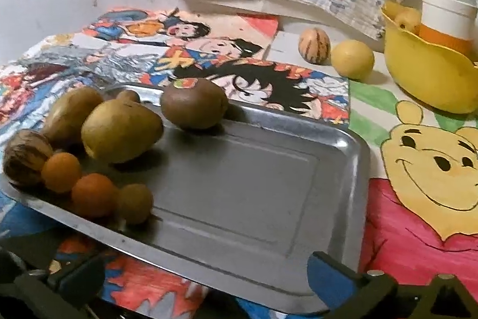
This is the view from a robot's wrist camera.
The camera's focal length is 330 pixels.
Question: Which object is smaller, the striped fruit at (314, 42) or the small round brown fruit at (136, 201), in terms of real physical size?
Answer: The small round brown fruit

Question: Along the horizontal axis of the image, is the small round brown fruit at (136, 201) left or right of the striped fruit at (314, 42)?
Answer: Left

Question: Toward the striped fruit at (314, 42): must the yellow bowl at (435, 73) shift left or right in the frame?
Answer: Left

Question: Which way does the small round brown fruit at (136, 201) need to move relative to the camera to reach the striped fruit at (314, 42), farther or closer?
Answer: Farther

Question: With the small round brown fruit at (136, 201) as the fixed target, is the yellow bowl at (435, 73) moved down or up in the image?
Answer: Down

